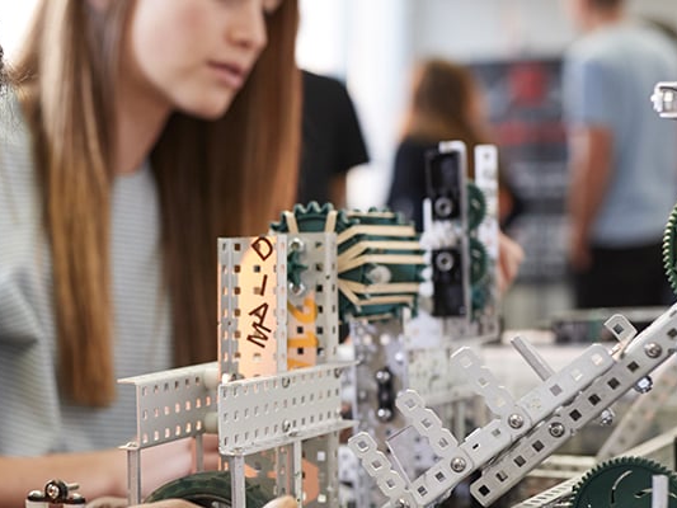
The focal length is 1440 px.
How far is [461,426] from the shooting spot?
179cm

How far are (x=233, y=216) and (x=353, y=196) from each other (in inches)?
186

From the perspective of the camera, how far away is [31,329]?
1.87m

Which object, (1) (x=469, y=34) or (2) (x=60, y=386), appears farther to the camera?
(1) (x=469, y=34)

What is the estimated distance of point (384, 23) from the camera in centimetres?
740

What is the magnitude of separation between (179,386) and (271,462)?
0.34 feet

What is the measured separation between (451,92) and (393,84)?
2.79m

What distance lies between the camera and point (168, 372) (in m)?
1.28

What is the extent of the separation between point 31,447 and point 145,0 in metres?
0.62

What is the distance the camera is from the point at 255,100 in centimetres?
211

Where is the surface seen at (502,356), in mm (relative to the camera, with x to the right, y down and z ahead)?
(260, 164, 2371)

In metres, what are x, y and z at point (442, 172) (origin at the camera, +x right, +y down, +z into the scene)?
(0.12, -0.09, 1.69)

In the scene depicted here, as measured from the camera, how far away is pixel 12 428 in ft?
6.18

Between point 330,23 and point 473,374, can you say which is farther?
point 330,23

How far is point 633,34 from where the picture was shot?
16.8 feet

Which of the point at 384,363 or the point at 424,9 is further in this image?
the point at 424,9

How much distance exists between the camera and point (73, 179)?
1924 millimetres

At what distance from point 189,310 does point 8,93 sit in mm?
723

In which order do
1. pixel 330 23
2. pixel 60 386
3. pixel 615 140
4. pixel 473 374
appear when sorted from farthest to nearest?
pixel 330 23, pixel 615 140, pixel 60 386, pixel 473 374

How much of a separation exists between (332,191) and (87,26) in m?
0.92

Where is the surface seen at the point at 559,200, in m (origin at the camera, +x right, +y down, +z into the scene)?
(0.99, -0.24, 6.72)

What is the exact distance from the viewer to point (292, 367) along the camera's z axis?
4.41ft

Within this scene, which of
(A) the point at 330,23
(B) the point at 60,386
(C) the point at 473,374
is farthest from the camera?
(A) the point at 330,23
